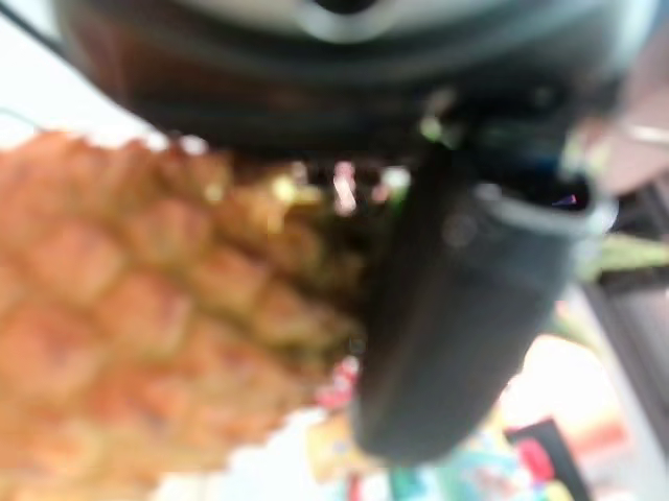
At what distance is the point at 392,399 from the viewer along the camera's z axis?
0.227 feet

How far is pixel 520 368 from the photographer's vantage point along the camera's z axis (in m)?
0.063

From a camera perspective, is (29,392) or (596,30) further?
(29,392)

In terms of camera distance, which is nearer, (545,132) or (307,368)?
(545,132)

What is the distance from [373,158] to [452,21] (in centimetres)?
2.6

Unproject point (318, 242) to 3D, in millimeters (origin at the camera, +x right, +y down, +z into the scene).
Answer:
(-9, -6, 92)

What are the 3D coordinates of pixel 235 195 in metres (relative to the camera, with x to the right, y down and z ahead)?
(-0.031, -0.018, 0.086)

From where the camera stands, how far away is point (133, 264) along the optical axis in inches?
2.99

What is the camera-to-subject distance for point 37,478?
6.8cm

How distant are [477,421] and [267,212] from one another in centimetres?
7.4

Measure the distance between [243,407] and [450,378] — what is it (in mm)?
58

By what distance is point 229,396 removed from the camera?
85mm

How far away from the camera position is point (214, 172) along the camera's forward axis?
0.082 metres

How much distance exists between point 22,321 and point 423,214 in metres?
0.088

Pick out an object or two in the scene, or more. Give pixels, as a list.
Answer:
- orange rind [158,312]

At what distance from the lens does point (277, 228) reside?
8.9cm

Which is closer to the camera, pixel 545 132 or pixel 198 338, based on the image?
pixel 545 132

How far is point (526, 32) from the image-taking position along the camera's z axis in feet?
0.144
